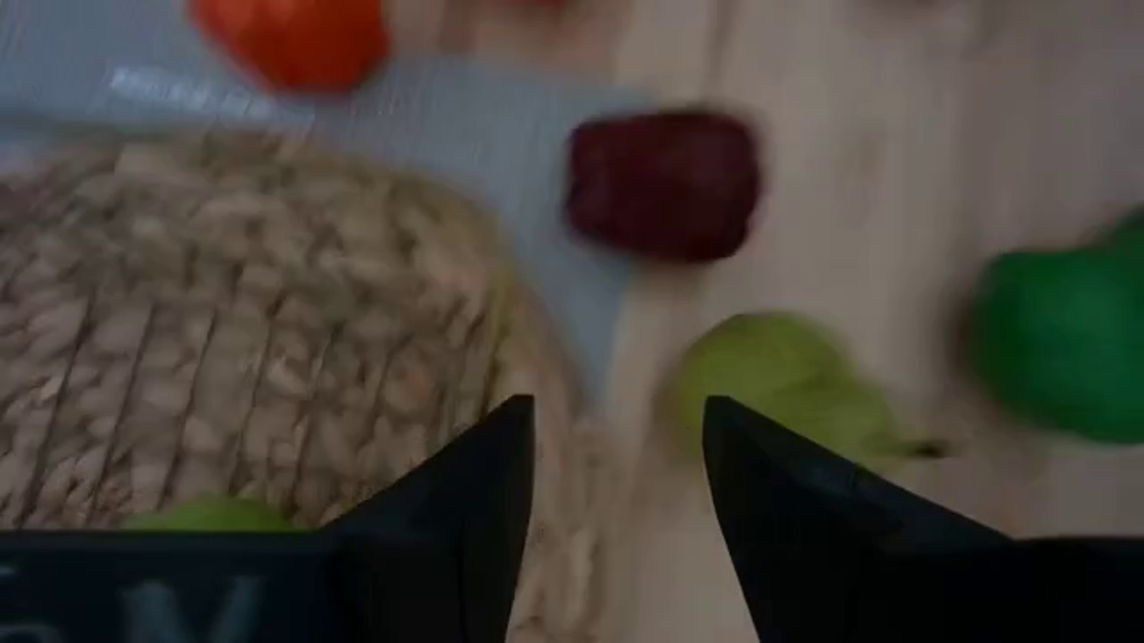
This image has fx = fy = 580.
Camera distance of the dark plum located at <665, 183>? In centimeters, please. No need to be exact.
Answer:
22 centimeters
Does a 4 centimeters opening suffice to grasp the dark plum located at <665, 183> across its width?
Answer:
No
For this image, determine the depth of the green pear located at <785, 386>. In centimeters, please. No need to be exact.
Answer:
20 centimeters
